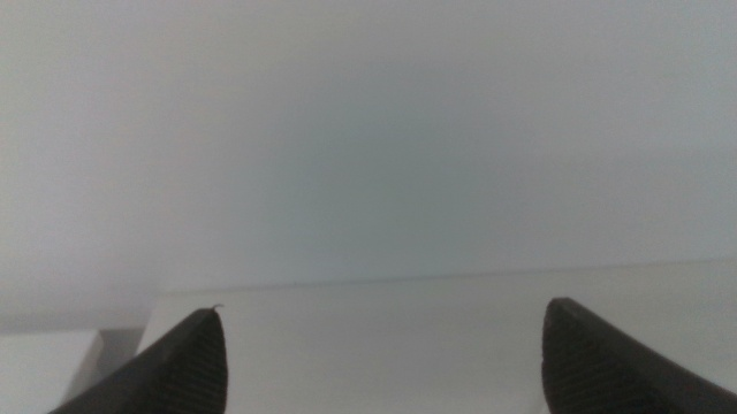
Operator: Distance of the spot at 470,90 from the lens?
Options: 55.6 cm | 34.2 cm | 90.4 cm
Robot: 55.6 cm
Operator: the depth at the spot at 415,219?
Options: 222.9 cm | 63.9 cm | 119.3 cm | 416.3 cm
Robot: 63.9 cm
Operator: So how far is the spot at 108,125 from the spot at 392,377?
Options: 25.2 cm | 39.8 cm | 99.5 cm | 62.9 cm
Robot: 39.8 cm
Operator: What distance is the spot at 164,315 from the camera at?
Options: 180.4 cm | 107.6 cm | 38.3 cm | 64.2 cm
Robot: 64.2 cm
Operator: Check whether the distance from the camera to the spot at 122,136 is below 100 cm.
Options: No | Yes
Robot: Yes
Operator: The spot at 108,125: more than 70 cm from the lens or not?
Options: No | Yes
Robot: No
